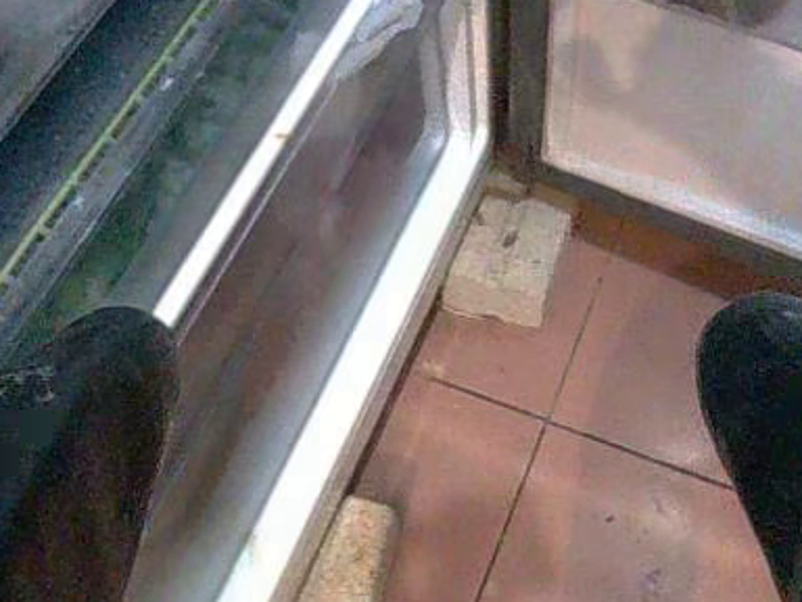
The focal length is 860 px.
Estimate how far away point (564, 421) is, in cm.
73.9
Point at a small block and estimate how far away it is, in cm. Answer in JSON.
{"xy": [506, 260], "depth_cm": 74.9}
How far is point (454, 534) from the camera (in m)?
0.702
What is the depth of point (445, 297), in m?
0.789
